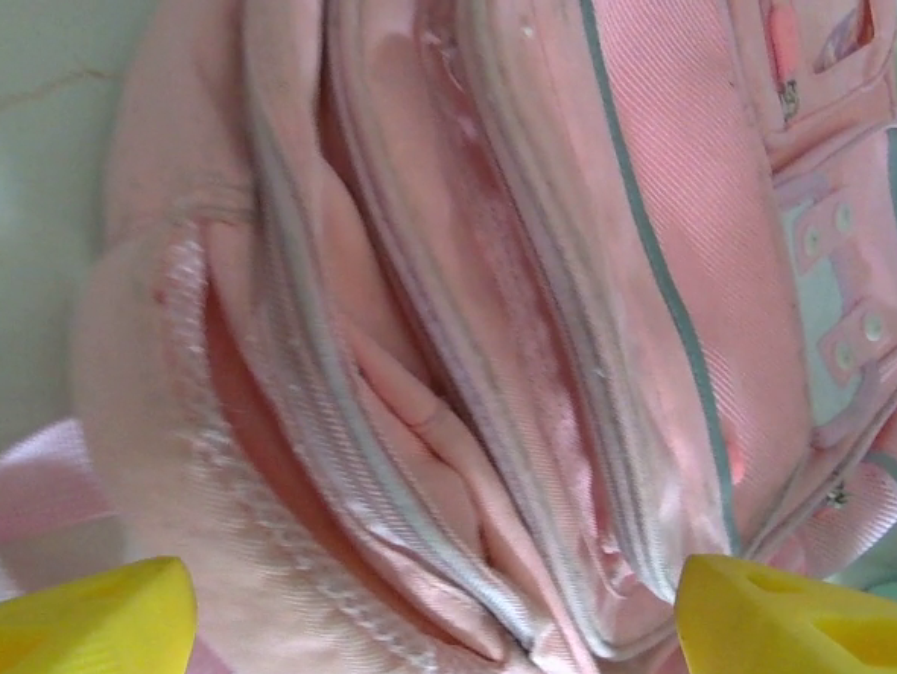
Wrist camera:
Input: Because of the teal zip strip at (656, 257), which side of the frame is the safe lane, left or right?
(A) right
(B) left
Output: B
Input: After rotating the image 180 degrees, does the teal zip strip at (656, 257) appear to the left of the pink strap at (40, 490)?
(A) no
(B) yes
Output: B
Input: If the gripper moved sideways into the pink strap at (40, 490), which side of the gripper, left or right, would lead into the contact, as the camera sees it?
(A) right
(B) left
Output: B
Input: If a horizontal line swept up the image from its bottom edge, which would it touch first, the pink strap at (40, 490) or the teal zip strip at (656, 257)?
(A) the teal zip strip
(B) the pink strap
Output: B
